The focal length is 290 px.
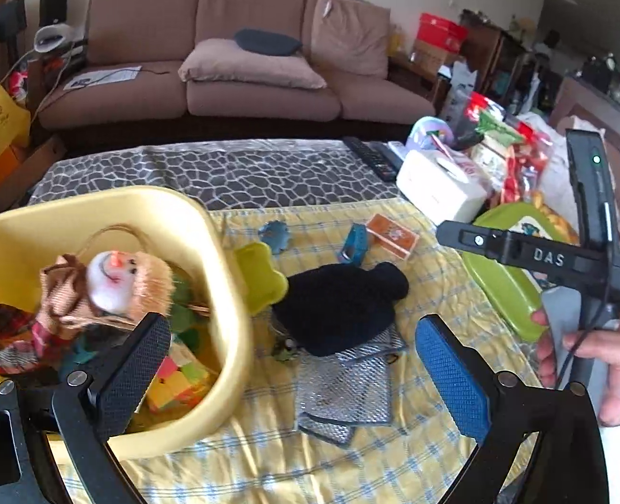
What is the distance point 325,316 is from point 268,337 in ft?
0.23

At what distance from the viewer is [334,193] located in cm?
55.7

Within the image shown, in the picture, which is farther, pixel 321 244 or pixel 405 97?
pixel 405 97

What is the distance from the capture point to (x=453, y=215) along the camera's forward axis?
1.669ft

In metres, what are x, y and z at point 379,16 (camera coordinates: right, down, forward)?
(0.451, -1.420, 1.340)

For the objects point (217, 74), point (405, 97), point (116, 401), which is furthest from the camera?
point (405, 97)

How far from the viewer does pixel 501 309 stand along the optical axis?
428 mm

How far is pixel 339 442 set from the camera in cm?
25.5

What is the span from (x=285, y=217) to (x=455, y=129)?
663 mm

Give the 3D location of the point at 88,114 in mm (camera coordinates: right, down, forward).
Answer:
(-781, -474, 742)

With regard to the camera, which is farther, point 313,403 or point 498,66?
point 498,66

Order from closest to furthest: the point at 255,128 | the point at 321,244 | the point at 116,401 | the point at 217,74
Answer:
the point at 116,401, the point at 321,244, the point at 217,74, the point at 255,128

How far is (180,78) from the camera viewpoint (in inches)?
34.74

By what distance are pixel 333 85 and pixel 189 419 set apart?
140.0cm

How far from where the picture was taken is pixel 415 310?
0.40m

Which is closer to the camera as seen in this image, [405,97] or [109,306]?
[109,306]

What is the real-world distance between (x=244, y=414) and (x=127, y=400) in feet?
0.71

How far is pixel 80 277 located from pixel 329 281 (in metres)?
0.27

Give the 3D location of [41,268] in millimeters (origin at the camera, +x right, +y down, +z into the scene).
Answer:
(-267, 23, 205)

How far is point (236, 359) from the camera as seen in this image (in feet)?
0.48

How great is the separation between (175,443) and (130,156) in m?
0.57

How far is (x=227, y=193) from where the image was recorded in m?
0.49

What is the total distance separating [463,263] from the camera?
0.49 metres
